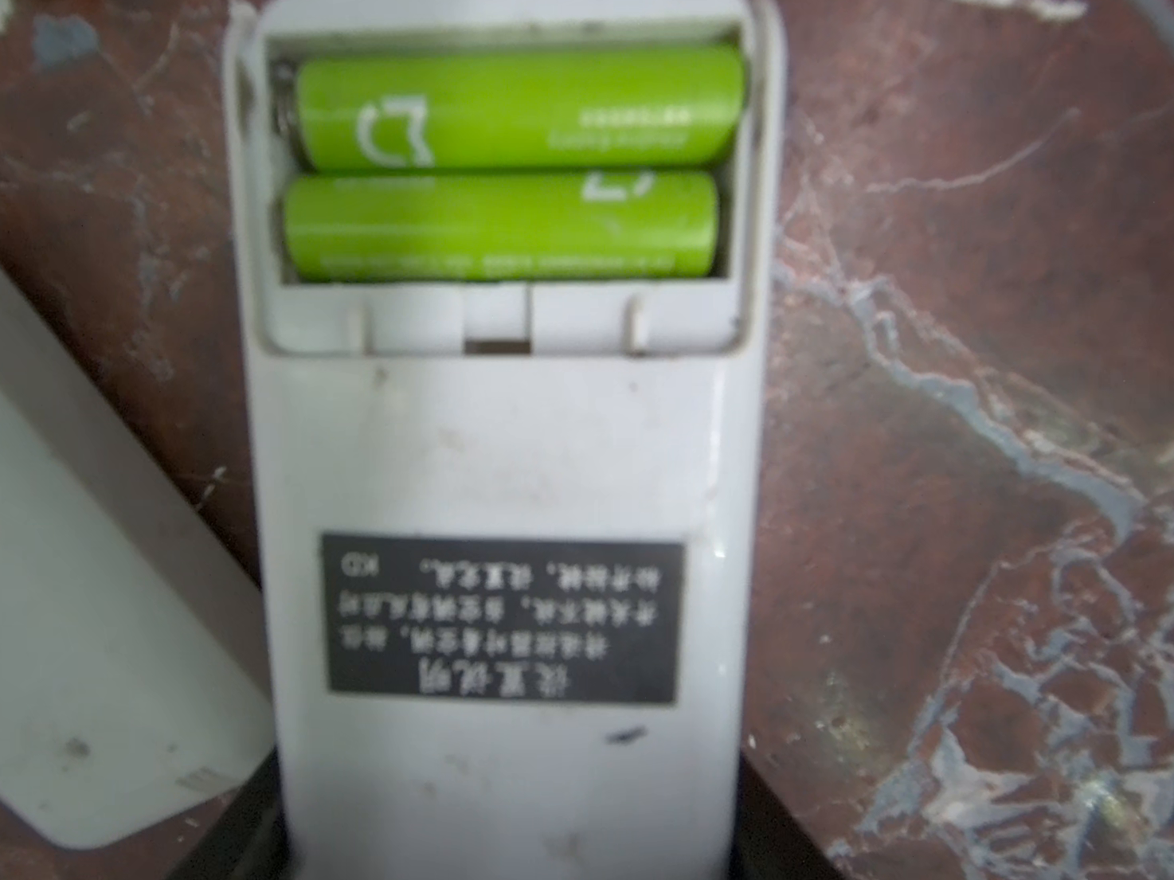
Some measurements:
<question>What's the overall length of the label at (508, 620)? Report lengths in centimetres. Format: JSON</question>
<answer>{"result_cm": 3.7}</answer>
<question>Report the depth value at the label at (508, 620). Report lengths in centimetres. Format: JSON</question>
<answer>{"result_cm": 5.7}</answer>
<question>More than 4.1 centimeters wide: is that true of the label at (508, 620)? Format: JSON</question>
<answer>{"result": false}</answer>
